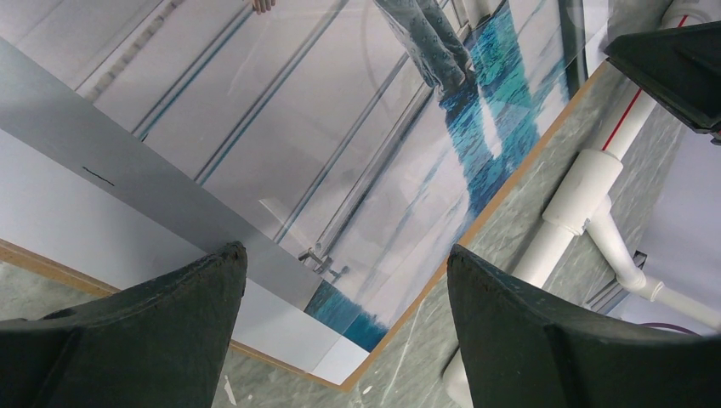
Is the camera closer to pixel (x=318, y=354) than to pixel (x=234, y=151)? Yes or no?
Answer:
No
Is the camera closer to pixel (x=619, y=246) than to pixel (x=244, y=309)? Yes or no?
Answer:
No
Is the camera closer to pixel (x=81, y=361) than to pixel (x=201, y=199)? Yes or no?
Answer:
Yes
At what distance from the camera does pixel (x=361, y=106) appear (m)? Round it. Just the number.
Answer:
0.16
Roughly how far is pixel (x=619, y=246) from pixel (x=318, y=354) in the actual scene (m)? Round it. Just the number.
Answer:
0.37
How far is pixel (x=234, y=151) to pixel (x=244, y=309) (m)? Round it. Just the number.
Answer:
0.07
